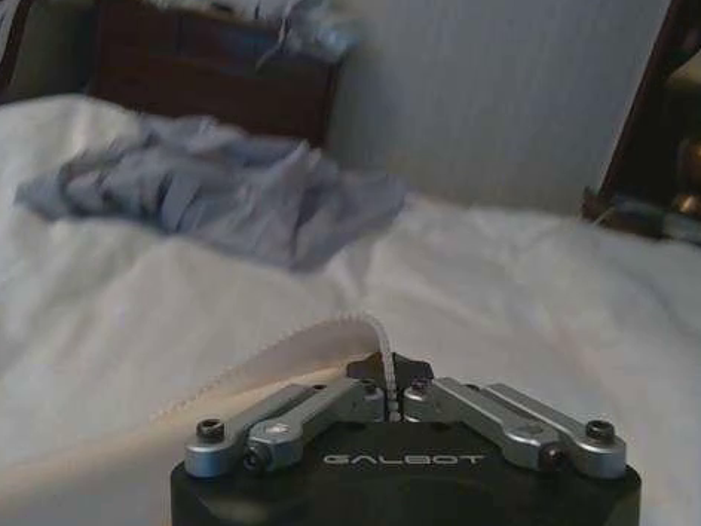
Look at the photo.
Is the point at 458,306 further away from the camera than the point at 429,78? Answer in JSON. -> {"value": false}
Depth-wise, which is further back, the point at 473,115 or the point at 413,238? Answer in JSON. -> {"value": "point at 473,115"}
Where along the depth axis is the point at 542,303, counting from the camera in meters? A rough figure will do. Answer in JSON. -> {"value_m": 0.9}
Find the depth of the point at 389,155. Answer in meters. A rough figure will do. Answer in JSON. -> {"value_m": 3.3}
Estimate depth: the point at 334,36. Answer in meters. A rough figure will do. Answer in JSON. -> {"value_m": 2.6}
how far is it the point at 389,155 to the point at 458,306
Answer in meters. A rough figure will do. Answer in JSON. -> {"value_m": 2.6}
